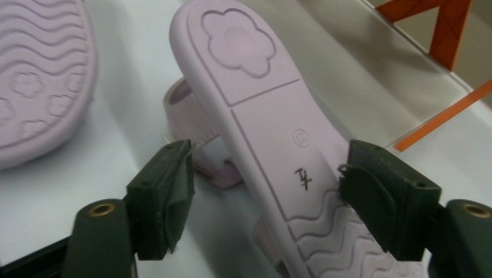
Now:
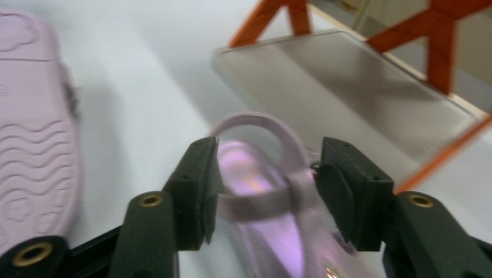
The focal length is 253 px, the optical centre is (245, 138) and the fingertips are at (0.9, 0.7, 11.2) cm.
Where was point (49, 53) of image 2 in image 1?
out of view
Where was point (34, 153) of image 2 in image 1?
[44, 28]
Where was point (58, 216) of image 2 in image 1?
[71, 101]
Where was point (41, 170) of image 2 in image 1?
[52, 49]
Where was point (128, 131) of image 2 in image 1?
[136, 47]
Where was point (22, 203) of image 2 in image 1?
[32, 78]
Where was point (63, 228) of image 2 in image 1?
[76, 116]
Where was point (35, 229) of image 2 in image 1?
[46, 110]
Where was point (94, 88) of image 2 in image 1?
[101, 3]
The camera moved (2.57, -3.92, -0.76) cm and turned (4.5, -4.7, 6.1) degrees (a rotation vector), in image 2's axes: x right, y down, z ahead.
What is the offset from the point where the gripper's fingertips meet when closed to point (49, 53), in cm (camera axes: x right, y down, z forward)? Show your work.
In image 1: out of view, so can't triangulate
Depth by eye ≈ 16.4 cm
Right of the camera ≈ -12.9 cm
Down from the camera ≈ -5.6 cm
From the fingertips = (right, down, depth) - fingertips = (-12.9, -5.6, 16.4) - (0.9, 0.7, 11.2) = (-13.8, -6.3, 5.2) cm
Between the fingers? no
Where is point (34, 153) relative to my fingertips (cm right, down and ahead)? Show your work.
In image 1: (44, 28)
Lens distortion: small
Corrected for the turn = (44, 28) rotated by (-4.5, 4.7, -6.1) degrees = (72, 75)
Shift in y = 75 - 153 = -78 px
Pixels from centre = 75 - 138 = -63 px
Depth = (focal length · move down - pixels from centre · move ahead) / shift = (253 · (-3.92) - (-63) · (-0.76)) / (-78) = (-991.76 - 47.88) / (-78) = -1039.64 / (-78) = 13.3 cm
Right of the camera = (x - centre x) · depth / focal length = (34 - 245) · 13.3 / 253 = -11.1 cm
Down from the camera = (y - centre y) · depth / focal length = (153 - 138) · 13.3 / 253 = 0.8 cm
From the fingertips = (right, down, depth) - fingertips = (-11.1, 0.8, 13.3) - (0.9, 0.7, 11.2) = (-12.0, 0.1, 2.1) cm
Between the fingers? no
